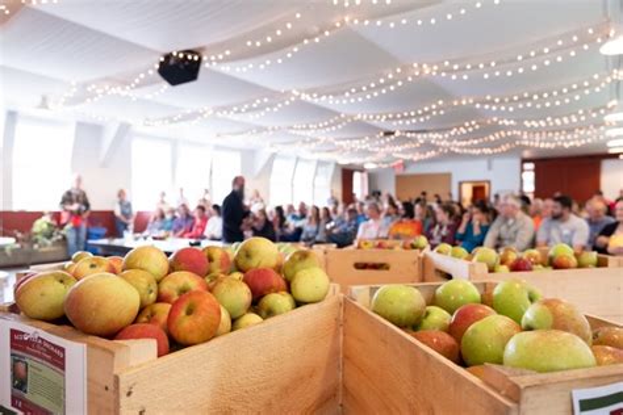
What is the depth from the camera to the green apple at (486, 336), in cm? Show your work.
Edges: (465, 331), (520, 331)
Physical size parallel to the image plane ~ 11.6 cm
Size in the image = 520 - 465 = 55 px
Focal length ~ 480 px
Depth = focal length * physical size / size in the image = 480 * 11.6 / 55 = 101.2 cm
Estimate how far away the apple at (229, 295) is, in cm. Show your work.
Edges: (221, 278), (246, 312)
Physical size parallel to the image plane ~ 10.6 cm
Size in the image = sqrt((246 - 221)**2 + (312 - 278)**2) = 42 px
Depth = focal length * physical size / size in the image = 480 * 10.6 / 42 = 121.1 cm
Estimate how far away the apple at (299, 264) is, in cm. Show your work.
Edges: (283, 275), (322, 258)
Physical size parallel to the image plane ~ 12.8 cm
Size in the image = sqrt((322 - 283)**2 + (275 - 258)**2) = 43 px
Depth = focal length * physical size / size in the image = 480 * 12.8 / 43 = 142.9 cm
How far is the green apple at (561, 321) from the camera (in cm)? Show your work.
Edges: (521, 318), (593, 334)
Physical size parallel to the image plane ~ 15.9 cm
Size in the image = sqrt((593 - 521)**2 + (334 - 318)**2) = 74 px
Depth = focal length * physical size / size in the image = 480 * 15.9 / 74 = 103.1 cm
